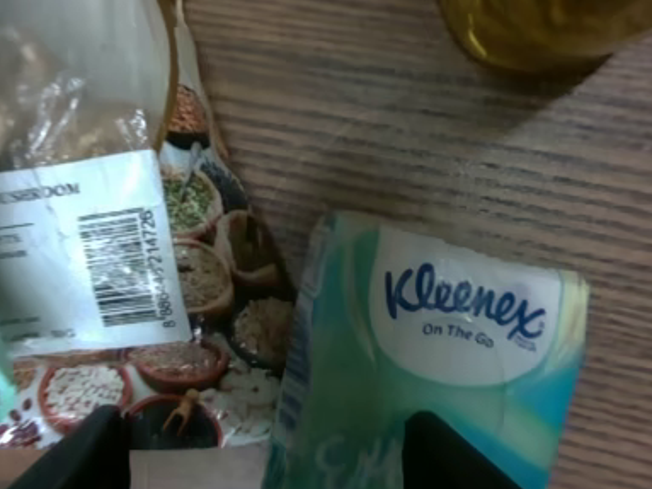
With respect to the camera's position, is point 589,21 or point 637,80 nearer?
point 589,21

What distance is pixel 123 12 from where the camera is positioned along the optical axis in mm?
109

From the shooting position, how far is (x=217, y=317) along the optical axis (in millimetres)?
112

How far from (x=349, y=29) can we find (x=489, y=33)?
0.109ft

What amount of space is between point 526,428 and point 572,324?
0.020 meters

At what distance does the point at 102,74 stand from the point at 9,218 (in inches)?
1.34

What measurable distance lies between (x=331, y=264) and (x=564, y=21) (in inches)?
2.29

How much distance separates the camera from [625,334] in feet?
0.421

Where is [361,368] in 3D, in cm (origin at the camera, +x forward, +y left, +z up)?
(10.0, -0.6, -2.2)

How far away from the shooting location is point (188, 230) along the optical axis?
0.108 m

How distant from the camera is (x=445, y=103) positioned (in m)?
0.130

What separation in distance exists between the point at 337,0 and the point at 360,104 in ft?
0.084

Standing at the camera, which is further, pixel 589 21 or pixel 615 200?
pixel 615 200

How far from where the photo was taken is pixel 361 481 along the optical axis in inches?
3.91

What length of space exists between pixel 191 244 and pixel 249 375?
0.103 feet

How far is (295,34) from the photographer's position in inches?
5.21

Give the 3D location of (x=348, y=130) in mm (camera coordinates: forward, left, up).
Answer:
(132, -5, 27)

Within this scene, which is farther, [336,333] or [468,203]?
[468,203]

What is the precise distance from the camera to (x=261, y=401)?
0.391 feet

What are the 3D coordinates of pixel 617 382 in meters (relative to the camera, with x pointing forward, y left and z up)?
(0.129, -0.065, -0.031)

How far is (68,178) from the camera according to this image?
104 millimetres
